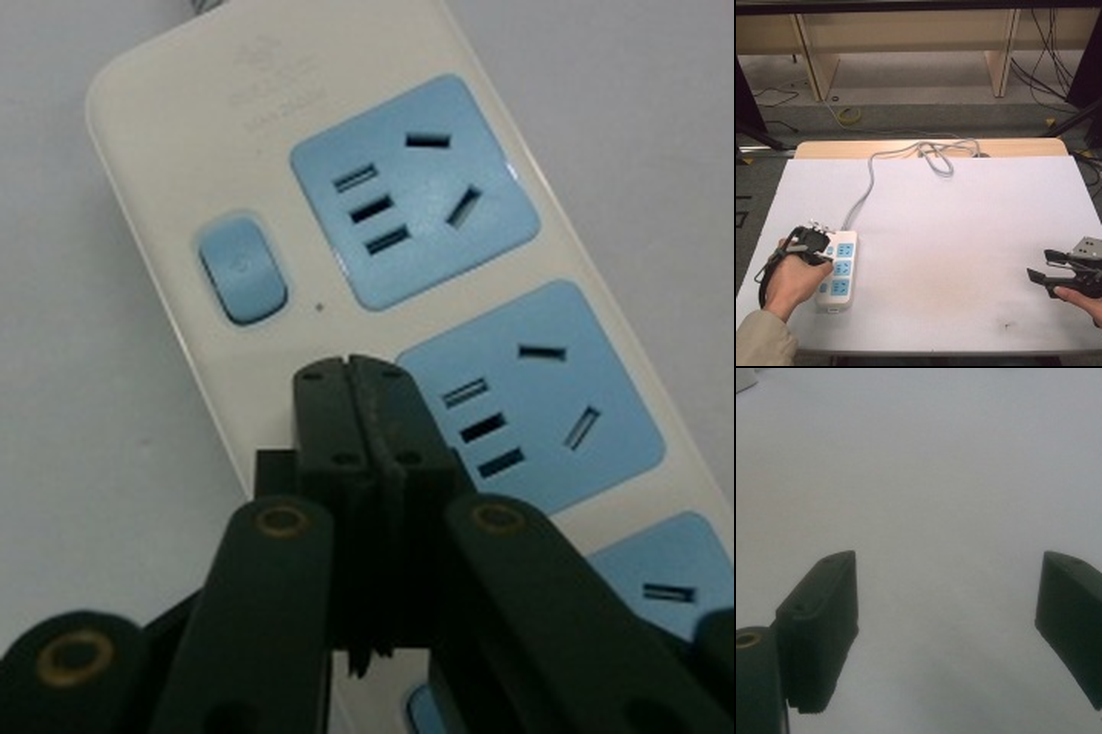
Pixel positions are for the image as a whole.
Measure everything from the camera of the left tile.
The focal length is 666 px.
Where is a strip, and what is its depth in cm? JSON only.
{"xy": [365, 276], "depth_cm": 11.5}
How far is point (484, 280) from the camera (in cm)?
11.3
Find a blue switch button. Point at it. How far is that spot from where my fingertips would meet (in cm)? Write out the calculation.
Where the fingertips would meet: pixel (350, 411), depth ~ 11.4 cm
Blue switch button: pixel (239, 274), depth ~ 11.6 cm
Forward = object depth - fingertip depth = 11.6 - 11.4 = 0.2 cm
Right of the fingertips ~ -1.9 cm
Down from the fingertips ~ -2.4 cm
Distance = sqrt(forward**2 + right**2 + down**2) = sqrt(0.2**2 + (-1.9)**2 + (-2.4)**2) = 3.1 cm
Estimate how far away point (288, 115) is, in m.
0.12
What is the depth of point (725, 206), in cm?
14.1
